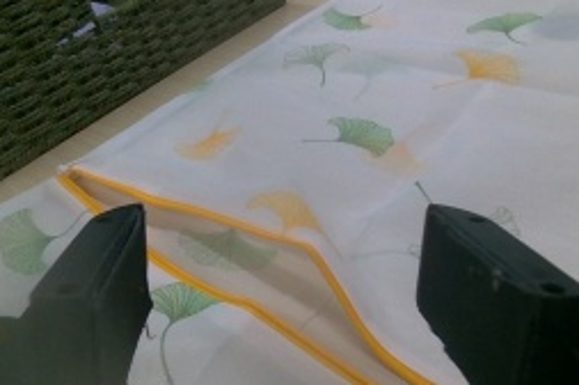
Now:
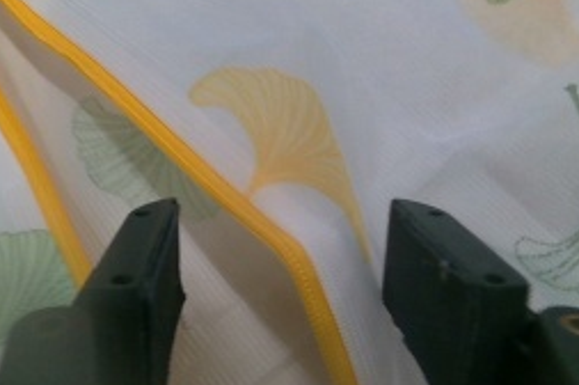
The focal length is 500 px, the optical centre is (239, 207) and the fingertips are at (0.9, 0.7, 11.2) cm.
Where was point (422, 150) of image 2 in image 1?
[355, 221]
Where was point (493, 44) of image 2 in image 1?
[379, 176]
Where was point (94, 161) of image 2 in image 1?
[196, 255]
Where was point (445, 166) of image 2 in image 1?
[369, 229]
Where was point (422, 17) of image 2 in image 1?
[341, 171]
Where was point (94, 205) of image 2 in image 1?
[202, 272]
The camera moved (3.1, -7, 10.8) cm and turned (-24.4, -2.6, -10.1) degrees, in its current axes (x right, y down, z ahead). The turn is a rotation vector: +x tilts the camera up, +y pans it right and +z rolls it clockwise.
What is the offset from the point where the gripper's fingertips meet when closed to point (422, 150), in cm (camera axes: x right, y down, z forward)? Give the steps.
In image 1: (355, 221)
Lens distortion: small
Without the rotation = (355, 221) rotated by (24.4, 2.6, 10.1) degrees = (404, 22)
Shift in y = 22 - 150 = -128 px
Pixels from centre = 22 - 207 = -185 px
Depth = (focal length × move down - pixels from centre × move ahead) / shift = (500 × (-7) - (-185) × 10.8) / (-128) = (-3500 - (-1998)) / (-128) = -1502 / (-128) = 11.7 cm
Right of the camera = (x - centre x) × depth / focal length = (422 - 239) × 11.7 / 500 = 4.3 cm
Down from the camera = (y - centre y) × depth / focal length = (150 - 207) × 11.7 / 500 = -1.3 cm
Offset = (right, down, depth) - fingertips = (4.3, -1.3, 11.7) - (0.9, 0.7, 11.2) = (3.4, -2.0, 0.5) cm
Would the fingertips close on that exact spot? maybe
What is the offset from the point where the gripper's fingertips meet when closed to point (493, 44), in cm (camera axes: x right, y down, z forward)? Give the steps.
In image 1: (379, 176)
Lens distortion: small
Without the rotation = (379, 176) rotated by (24.4, 2.6, 10.1) degrees = (446, -27)
Shift in y = -27 - 44 = -71 px
Pixels from centre = -27 - 207 = -234 px
Depth = (focal length × move down - pixels from centre × move ahead) / shift = (500 × (-7) - (-234) × 10.8) / (-71) = (-3500 - (-2527.2)) / (-71) = -972.8 / (-71) = 13.7 cm
Right of the camera = (x - centre x) × depth / focal length = (493 - 239) × 13.7 / 500 = 7.0 cm
Down from the camera = (y - centre y) × depth / focal length = (44 - 207) × 13.7 / 500 = -4.5 cm
Offset = (right, down, depth) - fingertips = (7.0, -4.5, 13.7) - (0.9, 0.7, 11.2) = (6.1, -5.2, 2.5) cm
Would the fingertips close on that exact spot? no
